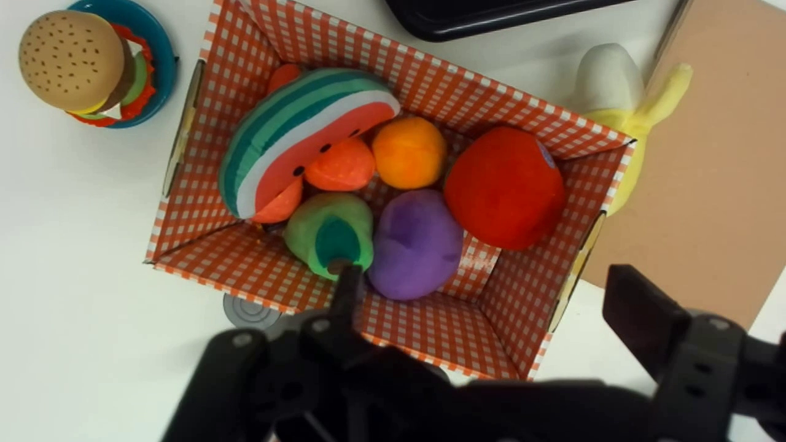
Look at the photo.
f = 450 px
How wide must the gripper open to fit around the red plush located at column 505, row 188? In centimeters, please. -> 7.3 centimeters or so.
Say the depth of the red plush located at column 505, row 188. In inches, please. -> It's 11.1 inches away.
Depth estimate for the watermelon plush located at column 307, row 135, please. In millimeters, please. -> Its depth is about 264 millimeters.
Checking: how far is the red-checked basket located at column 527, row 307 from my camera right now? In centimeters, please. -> The red-checked basket located at column 527, row 307 sits about 31.7 centimeters away.
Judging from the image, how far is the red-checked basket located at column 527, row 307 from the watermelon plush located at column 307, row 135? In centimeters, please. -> 19.0 centimeters or so.
